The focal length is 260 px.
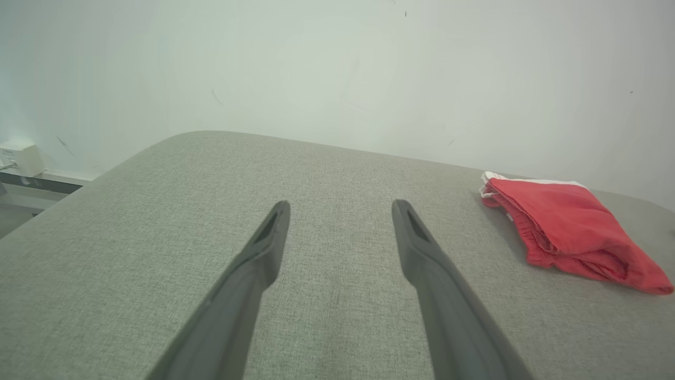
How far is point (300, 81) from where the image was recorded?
58.8 cm

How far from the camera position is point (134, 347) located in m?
0.164

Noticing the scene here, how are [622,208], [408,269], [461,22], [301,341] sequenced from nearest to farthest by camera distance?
[408,269] → [301,341] → [622,208] → [461,22]

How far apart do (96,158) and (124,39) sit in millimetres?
359

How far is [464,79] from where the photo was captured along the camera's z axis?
1.876 ft

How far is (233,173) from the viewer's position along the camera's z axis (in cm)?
33.8

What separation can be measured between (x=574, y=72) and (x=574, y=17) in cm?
11.4

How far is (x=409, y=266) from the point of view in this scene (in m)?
0.085

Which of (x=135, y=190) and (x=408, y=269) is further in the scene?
(x=135, y=190)

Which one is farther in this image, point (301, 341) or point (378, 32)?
point (378, 32)

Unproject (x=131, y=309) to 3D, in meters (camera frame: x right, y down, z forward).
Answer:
(-0.154, 0.081, 0.181)

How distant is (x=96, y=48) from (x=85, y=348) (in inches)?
28.32

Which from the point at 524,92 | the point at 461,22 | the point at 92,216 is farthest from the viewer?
the point at 524,92

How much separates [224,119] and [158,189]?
0.399m

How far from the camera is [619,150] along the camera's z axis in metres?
0.630

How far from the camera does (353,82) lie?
23.12 inches

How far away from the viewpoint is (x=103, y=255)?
0.214 meters

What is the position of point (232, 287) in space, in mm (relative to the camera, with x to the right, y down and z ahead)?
(-29, 23, 68)

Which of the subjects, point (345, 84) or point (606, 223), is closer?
point (606, 223)

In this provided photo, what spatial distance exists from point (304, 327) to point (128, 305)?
13.3cm

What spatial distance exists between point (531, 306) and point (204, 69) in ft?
2.367

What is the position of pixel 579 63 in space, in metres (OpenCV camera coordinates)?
(0.541, -0.310, 0.541)

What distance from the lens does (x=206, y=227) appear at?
9.90 inches
